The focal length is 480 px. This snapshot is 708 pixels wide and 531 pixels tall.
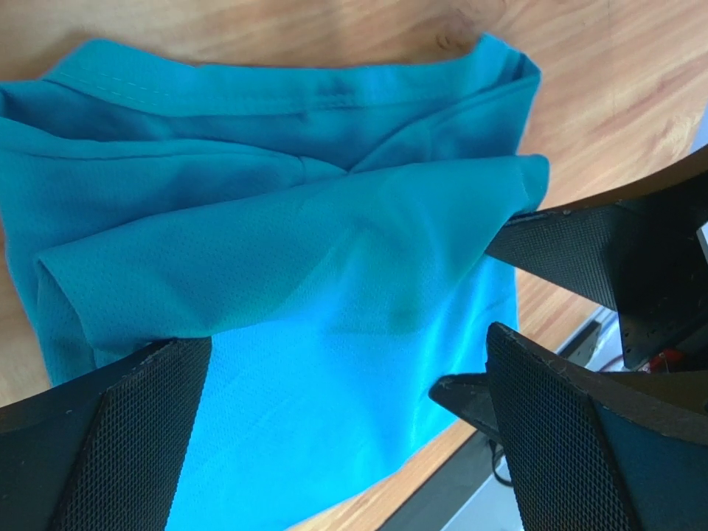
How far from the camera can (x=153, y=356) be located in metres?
0.108

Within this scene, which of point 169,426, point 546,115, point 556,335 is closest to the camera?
point 169,426

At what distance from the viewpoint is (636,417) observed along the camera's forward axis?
0.078 m

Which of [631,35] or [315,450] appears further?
[631,35]

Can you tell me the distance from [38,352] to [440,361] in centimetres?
17.4

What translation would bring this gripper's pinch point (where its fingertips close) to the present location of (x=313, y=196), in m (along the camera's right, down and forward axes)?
(-0.010, -0.042, 0.001)

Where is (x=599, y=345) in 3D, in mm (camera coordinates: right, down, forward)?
(298, 97, 579)

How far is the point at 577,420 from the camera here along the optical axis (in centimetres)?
8.9

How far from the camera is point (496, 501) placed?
2.031ft

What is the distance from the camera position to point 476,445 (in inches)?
18.13

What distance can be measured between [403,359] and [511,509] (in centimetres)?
62.4

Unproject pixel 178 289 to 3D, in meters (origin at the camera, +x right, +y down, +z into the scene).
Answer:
(-0.045, 0.006, 0.122)

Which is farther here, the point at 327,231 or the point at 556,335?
the point at 556,335

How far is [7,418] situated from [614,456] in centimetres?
9.7

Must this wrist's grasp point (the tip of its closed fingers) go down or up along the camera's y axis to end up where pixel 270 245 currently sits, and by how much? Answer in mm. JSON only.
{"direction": "up", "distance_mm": 26}

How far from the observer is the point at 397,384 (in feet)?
0.732

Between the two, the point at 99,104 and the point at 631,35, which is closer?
the point at 99,104

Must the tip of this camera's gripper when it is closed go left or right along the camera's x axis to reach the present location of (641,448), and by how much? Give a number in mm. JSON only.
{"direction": "right", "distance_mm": 44}

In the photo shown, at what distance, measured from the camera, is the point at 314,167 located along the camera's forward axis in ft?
0.558

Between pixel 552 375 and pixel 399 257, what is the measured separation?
0.084 metres

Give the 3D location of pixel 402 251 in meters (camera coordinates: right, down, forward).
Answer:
(0.018, -0.005, 0.175)

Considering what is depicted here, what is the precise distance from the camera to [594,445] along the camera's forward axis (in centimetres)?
8.3

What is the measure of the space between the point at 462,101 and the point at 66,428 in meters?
0.188

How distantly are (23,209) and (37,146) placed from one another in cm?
1.5

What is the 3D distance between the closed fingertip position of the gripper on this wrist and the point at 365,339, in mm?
51

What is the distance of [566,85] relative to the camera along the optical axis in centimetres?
28.3

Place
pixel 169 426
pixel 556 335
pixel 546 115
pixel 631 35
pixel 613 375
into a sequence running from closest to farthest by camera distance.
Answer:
pixel 169 426 → pixel 613 375 → pixel 546 115 → pixel 631 35 → pixel 556 335
